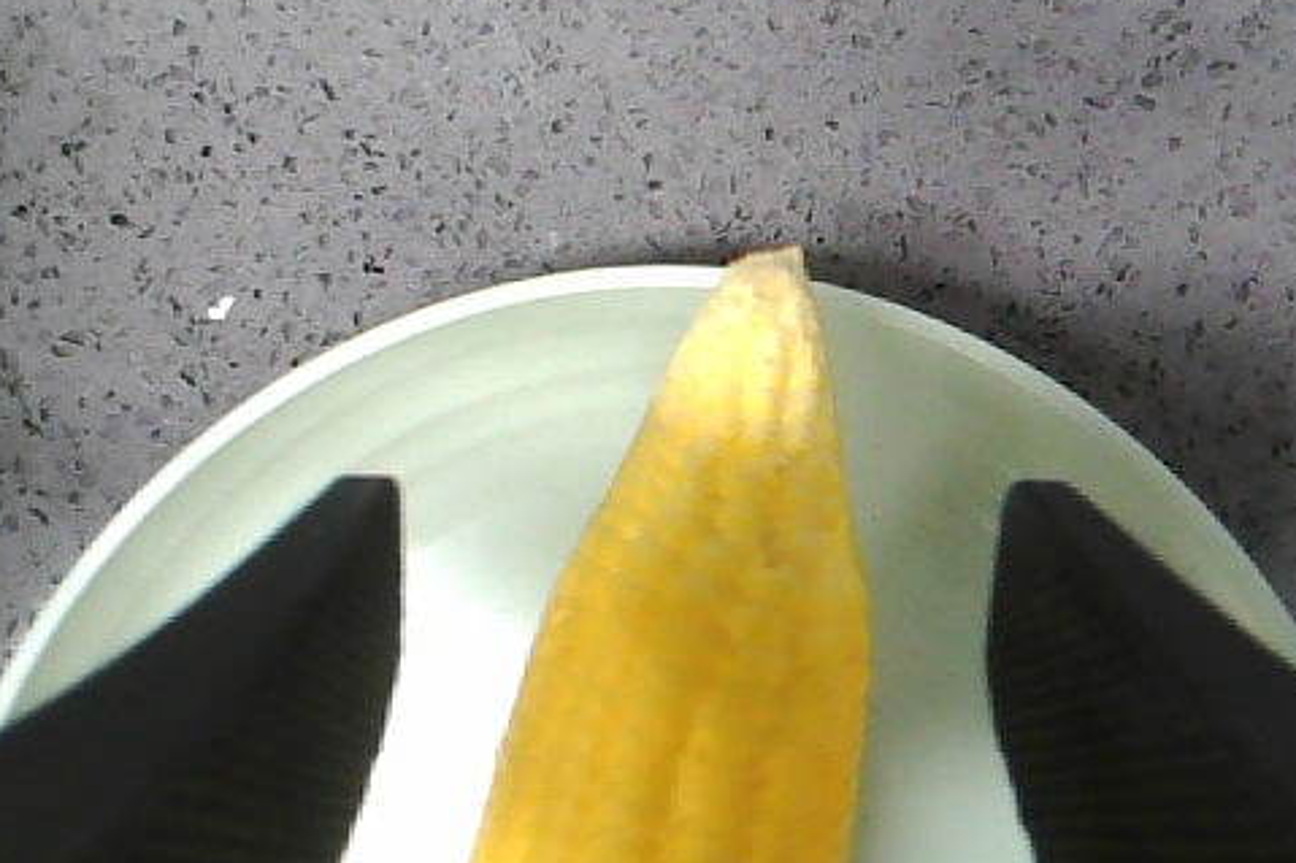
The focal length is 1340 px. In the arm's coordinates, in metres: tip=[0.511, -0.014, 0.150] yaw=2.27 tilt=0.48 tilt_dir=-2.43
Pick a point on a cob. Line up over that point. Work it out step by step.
Cob: pixel (712, 666)
Going straight down, the gripper lands at: (703, 545)
Gap right in the picture ≈ 0.001 m
Gap up in the picture ≈ -0.013 m
Picture right, in the arm's axes = (cos(yaw), sin(yaw)) = (cos(2.27), sin(2.27)) = (-0.644, 0.765)
Picture up, in the arm's axes = (-sin(yaw), cos(yaw)) = (-0.765, -0.644)
Move = gap right × picture right + gap up × picture up = 0.001 × (-0.644, 0.765) + (-0.013) × (-0.765, -0.644) = (0.009, 0.009) m
Target = tip + move = (0.511, -0.014) + (0.009, 0.009) = (0.520, -0.005) m
Distance to move = √(0.009² + 0.009²) = 0.013 m
Already lined up (within 0.02 m)? 0.013 < 0.02, so yes
